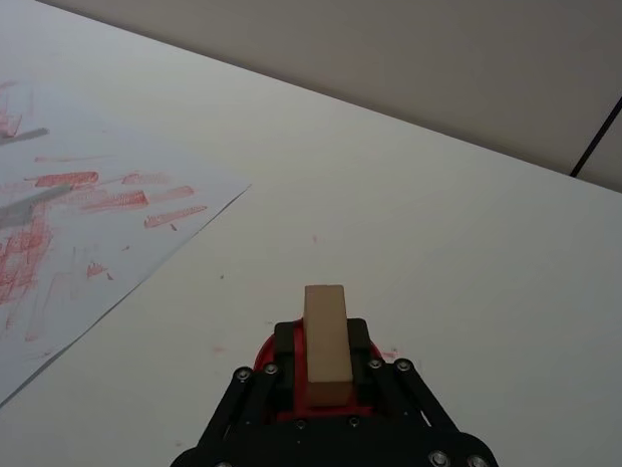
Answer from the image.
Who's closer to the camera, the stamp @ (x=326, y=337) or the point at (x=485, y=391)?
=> the stamp @ (x=326, y=337)
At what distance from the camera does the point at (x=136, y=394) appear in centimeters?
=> 18.4 cm
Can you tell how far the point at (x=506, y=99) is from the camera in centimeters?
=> 29.6 cm
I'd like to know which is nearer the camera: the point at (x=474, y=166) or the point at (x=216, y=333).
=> the point at (x=216, y=333)
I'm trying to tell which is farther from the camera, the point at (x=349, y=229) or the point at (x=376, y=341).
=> the point at (x=349, y=229)
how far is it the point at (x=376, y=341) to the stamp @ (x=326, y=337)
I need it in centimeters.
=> 6.2 cm
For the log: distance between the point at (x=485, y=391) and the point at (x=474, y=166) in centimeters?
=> 17.4 cm
